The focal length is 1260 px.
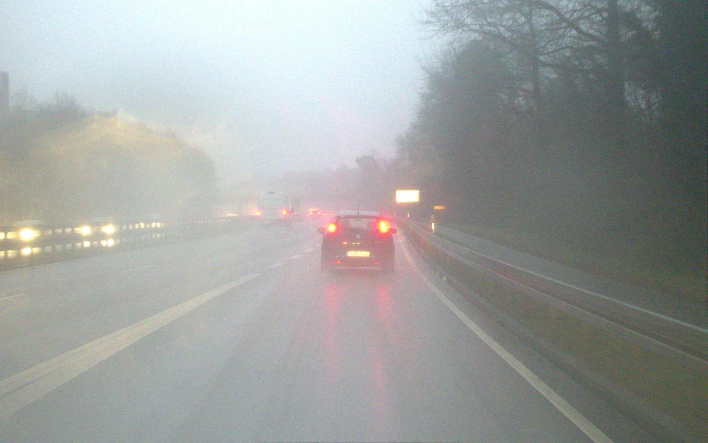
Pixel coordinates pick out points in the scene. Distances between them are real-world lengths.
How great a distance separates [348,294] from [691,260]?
10776 millimetres

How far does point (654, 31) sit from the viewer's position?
45380 millimetres

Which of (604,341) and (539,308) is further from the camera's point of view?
(539,308)

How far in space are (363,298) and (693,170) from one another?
975 centimetres

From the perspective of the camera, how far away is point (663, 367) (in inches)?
442

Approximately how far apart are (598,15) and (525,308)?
95.1 feet

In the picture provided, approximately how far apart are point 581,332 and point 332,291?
1287 cm

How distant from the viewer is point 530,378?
11.5 m

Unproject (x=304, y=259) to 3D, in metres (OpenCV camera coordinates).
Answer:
(-1.03, 0.92, 27.27)

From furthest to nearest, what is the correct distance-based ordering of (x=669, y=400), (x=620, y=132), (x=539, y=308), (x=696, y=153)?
(x=620, y=132)
(x=696, y=153)
(x=539, y=308)
(x=669, y=400)

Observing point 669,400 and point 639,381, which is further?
point 639,381

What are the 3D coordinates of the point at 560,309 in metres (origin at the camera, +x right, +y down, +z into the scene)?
(2.89, 1.27, 17.47)

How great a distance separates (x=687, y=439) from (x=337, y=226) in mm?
19198

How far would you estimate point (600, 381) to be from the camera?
1101 centimetres

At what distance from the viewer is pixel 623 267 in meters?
32.2

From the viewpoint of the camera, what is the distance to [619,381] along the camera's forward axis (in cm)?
1087

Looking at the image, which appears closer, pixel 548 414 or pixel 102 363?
pixel 548 414

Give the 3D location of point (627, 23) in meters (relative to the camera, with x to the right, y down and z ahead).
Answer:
(10.02, -6.96, 45.82)

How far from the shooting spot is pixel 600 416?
31.6 ft

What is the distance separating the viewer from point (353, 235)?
27338mm

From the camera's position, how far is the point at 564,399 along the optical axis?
10400 millimetres

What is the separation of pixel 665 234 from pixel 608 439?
2549 centimetres

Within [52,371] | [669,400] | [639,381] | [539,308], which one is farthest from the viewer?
[539,308]
